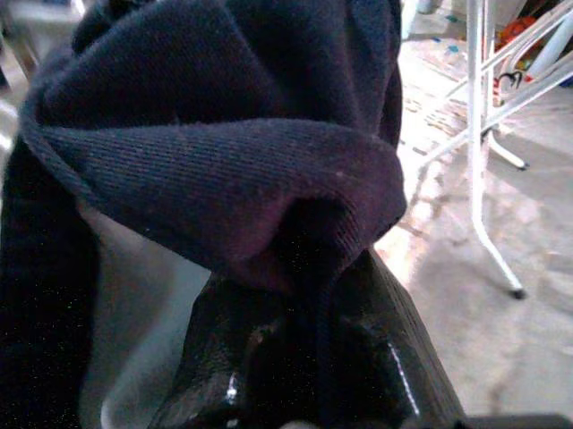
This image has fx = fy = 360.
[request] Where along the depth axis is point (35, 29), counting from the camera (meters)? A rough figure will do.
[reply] It's roughly 0.54 m from the lens.
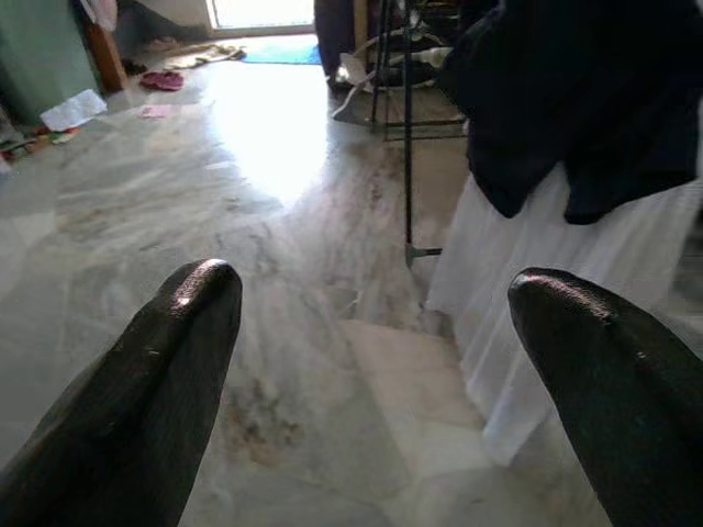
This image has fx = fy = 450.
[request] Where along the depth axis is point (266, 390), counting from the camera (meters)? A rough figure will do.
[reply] It's roughly 0.92 m from the lens.
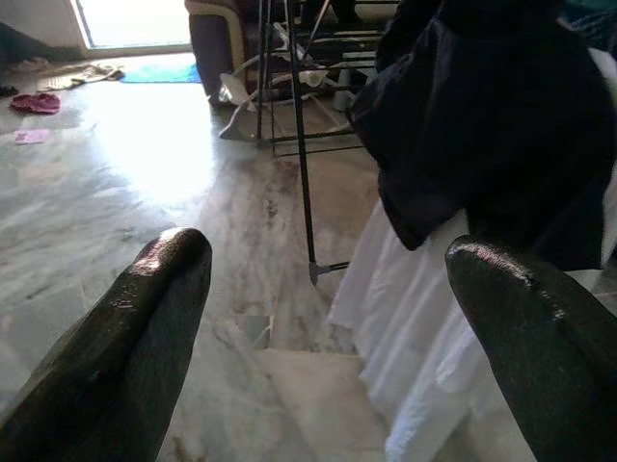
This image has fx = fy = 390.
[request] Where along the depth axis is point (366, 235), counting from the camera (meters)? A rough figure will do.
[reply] It's roughly 0.72 m from the lens.
